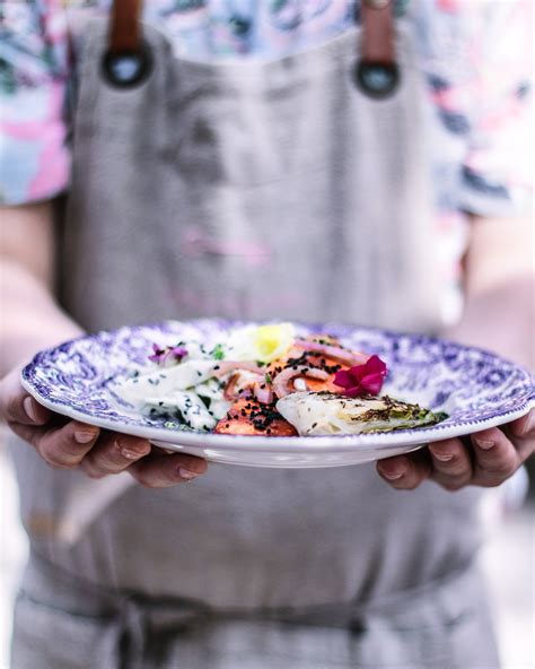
Longest dimension, the plated food near (405, 382) vs the pink edible flower petal near (362, 378): which is greater? -> the plated food
The plated food near (405, 382) and the pink edible flower petal near (362, 378): distance? -> approximately 6.3 cm
Estimate the distance between the camera and the plated food near (405, 382). -> approximately 81.0 cm
